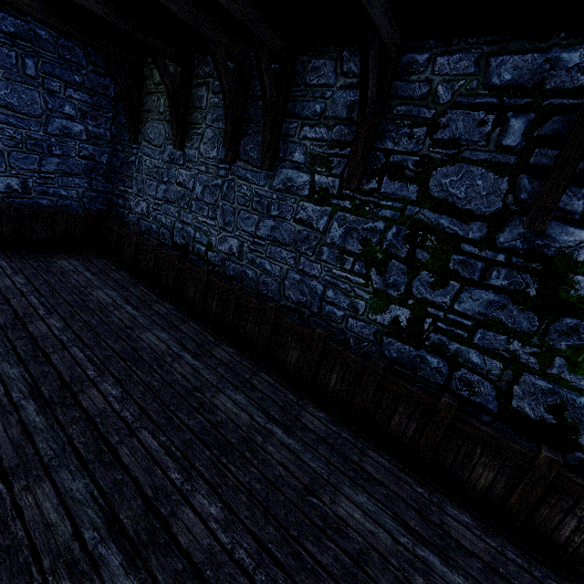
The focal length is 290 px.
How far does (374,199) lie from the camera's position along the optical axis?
4.16 meters

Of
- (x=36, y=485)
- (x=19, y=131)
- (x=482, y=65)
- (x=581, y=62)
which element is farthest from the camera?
(x=19, y=131)

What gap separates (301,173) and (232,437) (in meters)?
4.02

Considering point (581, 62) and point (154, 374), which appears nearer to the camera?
point (581, 62)

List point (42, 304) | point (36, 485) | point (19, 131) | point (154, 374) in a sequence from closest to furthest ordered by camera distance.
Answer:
point (36, 485), point (154, 374), point (42, 304), point (19, 131)

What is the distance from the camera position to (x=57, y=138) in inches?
279

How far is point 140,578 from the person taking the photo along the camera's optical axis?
85.0 inches

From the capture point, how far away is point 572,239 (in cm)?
302

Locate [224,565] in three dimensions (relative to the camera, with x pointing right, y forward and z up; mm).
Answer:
(-542, 2359, -2208)

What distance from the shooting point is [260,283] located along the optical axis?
18.4 ft

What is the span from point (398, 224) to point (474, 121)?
139 centimetres

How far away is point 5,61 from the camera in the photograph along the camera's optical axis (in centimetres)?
604

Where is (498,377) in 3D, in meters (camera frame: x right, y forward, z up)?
(2.49, 3.52, -1.03)

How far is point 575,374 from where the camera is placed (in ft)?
10.2

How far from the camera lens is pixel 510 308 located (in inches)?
133

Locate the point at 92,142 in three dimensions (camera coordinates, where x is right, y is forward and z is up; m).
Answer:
(-5.24, 7.67, 3.92)

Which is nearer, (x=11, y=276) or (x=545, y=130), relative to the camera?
(x=545, y=130)

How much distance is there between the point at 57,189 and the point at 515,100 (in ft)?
31.1

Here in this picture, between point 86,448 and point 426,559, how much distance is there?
3.52 meters

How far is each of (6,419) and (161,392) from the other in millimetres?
1503

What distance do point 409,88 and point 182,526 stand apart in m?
5.39

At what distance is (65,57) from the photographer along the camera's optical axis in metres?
6.68

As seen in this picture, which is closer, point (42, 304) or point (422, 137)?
point (422, 137)
